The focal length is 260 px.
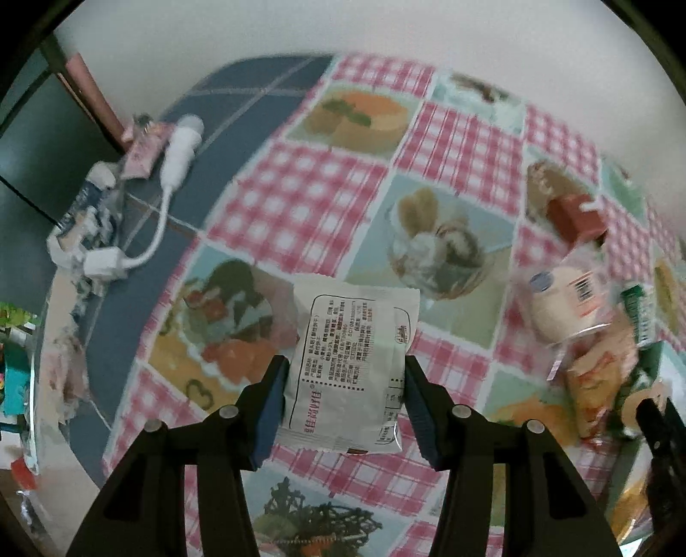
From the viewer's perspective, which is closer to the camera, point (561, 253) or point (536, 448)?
point (536, 448)

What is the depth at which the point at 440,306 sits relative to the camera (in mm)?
171

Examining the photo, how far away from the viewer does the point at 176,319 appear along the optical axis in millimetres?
184

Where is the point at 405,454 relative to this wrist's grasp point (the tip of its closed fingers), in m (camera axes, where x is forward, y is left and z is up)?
(0.012, -0.041, -0.068)

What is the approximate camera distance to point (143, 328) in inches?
7.25

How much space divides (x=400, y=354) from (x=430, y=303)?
7.7cm

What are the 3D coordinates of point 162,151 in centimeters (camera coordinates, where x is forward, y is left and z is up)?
(25.4, 24.1, 19.2)

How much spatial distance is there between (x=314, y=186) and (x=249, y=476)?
0.232 m

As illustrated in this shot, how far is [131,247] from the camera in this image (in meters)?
0.213

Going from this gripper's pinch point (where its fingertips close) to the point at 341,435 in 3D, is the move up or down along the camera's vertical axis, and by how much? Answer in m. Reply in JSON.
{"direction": "down", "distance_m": 0.024}

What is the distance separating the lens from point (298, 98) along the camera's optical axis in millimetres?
263

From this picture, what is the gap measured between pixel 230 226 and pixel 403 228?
143mm

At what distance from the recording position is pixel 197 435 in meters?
0.063

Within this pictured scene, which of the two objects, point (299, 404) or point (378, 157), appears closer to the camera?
point (299, 404)

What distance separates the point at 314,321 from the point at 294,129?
231 mm

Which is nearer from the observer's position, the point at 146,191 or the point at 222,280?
the point at 222,280

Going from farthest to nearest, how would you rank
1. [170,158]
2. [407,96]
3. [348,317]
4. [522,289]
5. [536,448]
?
1. [407,96]
2. [170,158]
3. [522,289]
4. [348,317]
5. [536,448]

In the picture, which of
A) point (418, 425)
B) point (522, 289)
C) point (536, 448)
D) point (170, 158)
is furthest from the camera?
point (170, 158)

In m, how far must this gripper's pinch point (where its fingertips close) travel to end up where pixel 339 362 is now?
0.026

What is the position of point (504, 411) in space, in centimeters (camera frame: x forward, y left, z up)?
(14.4, -11.2, -8.1)

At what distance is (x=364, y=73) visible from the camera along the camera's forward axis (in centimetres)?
24.5

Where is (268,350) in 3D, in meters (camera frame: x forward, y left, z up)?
(0.172, 0.050, -0.038)

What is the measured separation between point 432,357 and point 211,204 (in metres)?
0.229

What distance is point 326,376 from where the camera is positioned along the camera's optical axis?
0.339ft

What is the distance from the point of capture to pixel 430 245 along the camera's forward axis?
0.609 ft

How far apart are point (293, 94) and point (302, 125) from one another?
0.086 metres

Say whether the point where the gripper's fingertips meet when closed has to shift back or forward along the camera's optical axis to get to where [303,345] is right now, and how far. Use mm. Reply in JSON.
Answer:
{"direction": "back", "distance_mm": 23}
